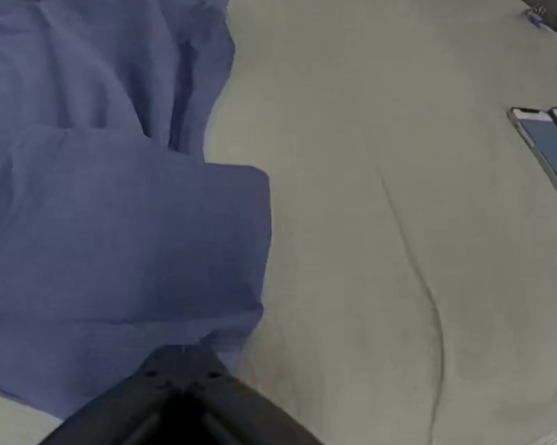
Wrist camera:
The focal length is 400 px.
[INFO] point (x=194, y=137) depth (from camera): 27 centimeters
[INFO] depth excess of point (x=38, y=106) over point (x=254, y=429): 18 centimeters
[INFO] point (x=129, y=17) vs point (x=523, y=301) depth delta: 9 centimeters
